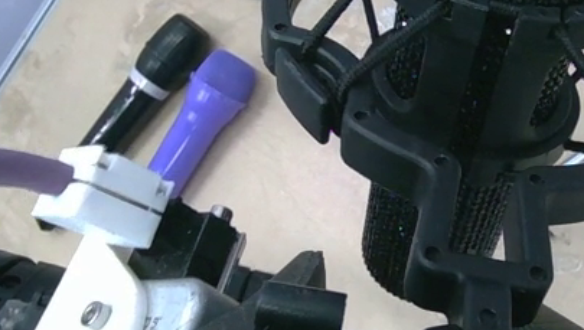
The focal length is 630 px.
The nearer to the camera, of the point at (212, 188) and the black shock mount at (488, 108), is the black shock mount at (488, 108).
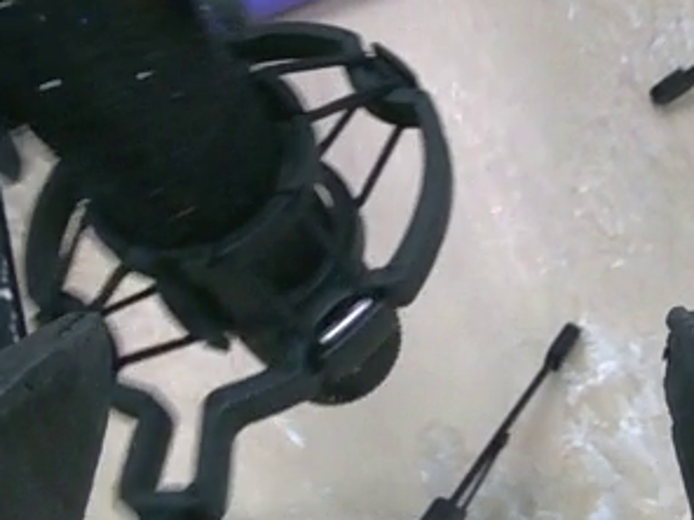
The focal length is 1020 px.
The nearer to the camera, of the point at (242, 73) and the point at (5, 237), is the point at (242, 73).
